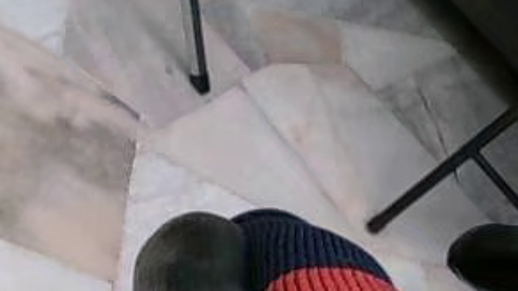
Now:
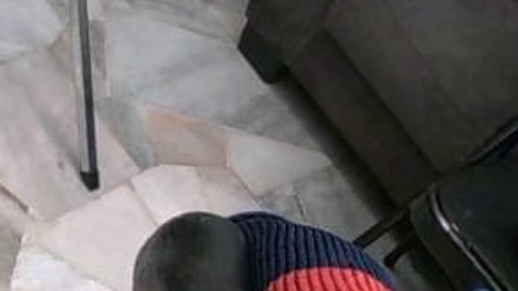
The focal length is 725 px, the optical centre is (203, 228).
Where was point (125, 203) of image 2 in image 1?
[237, 105]
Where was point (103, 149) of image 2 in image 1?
[212, 52]
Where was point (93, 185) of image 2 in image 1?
[203, 89]
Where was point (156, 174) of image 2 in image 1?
[268, 74]
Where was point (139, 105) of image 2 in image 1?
[244, 5]
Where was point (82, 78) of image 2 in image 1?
out of view
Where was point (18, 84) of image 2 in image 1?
out of view
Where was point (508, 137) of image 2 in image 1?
out of view
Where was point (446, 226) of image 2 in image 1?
out of view
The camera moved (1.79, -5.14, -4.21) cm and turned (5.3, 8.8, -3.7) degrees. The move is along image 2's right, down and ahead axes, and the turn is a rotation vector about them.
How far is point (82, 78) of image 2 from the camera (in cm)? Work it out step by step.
Same point in image 1: out of view, so can't triangulate
Depth ≈ 113.7 cm
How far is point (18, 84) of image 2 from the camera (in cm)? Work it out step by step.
Same point in image 1: out of view, so can't triangulate
Depth ≈ 128.2 cm
